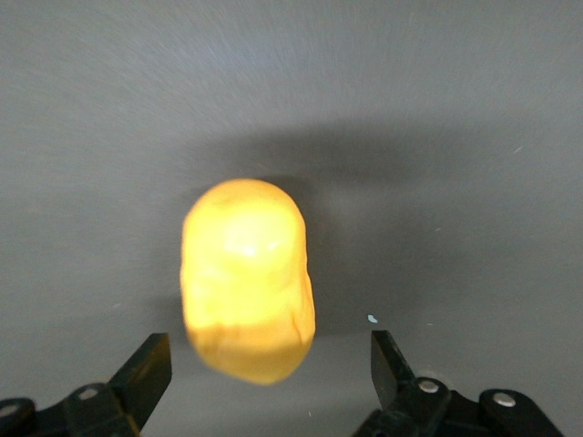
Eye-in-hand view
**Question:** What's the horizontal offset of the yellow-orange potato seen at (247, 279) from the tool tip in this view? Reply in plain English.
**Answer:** Should be 7mm left.

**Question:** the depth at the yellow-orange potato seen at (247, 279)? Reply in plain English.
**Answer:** About 134mm.

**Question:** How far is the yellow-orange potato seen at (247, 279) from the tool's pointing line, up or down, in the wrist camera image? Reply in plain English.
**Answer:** Target offset 43mm up.

